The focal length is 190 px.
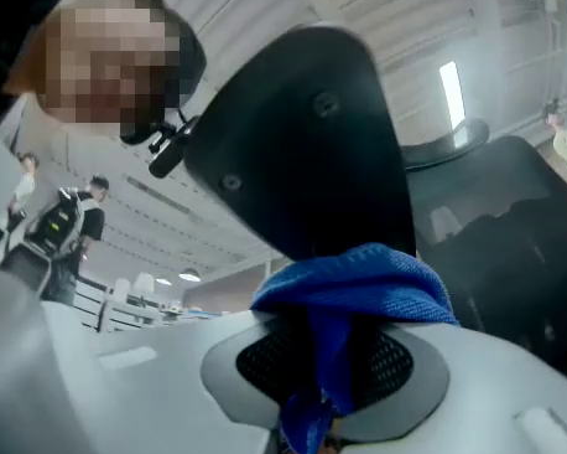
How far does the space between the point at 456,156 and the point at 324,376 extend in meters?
0.644

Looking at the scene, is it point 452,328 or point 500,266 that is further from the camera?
point 500,266

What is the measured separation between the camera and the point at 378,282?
3.18 inches

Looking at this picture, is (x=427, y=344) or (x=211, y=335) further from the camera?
(x=211, y=335)

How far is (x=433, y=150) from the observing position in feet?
1.458

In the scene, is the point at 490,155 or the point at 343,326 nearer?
the point at 343,326

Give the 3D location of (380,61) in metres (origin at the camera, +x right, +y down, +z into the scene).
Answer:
(0.952, -1.798, 1.377)

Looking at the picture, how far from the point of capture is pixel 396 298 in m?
0.073

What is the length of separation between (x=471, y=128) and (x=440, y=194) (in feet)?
1.013

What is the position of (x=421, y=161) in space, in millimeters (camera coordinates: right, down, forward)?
(426, -203, 458)

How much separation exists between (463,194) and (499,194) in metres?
0.089

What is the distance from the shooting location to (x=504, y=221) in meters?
0.212

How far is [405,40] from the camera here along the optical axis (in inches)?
44.19

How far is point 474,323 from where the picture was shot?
184 mm

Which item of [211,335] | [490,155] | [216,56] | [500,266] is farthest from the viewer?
[216,56]

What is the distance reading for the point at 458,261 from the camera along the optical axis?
0.249 meters

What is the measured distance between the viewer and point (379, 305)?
0.245 ft

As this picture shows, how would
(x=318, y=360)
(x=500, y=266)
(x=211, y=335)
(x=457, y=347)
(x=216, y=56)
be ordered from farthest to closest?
(x=216, y=56)
(x=500, y=266)
(x=318, y=360)
(x=211, y=335)
(x=457, y=347)

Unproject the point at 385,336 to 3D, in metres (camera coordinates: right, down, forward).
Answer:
(0.040, 0.047, 0.065)

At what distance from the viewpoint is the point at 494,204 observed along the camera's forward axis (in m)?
0.243

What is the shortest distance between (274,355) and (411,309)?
0.215 ft

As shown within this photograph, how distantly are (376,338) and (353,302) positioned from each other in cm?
2.0

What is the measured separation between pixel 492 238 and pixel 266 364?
426 millimetres
